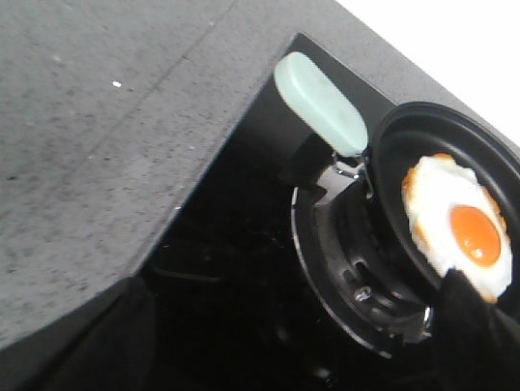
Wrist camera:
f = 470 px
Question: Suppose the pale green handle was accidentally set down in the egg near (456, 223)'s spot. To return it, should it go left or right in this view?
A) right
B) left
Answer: B

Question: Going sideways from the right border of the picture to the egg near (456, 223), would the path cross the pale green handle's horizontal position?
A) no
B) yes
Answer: A

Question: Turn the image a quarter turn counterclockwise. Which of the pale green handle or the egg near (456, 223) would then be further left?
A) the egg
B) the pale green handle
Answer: B

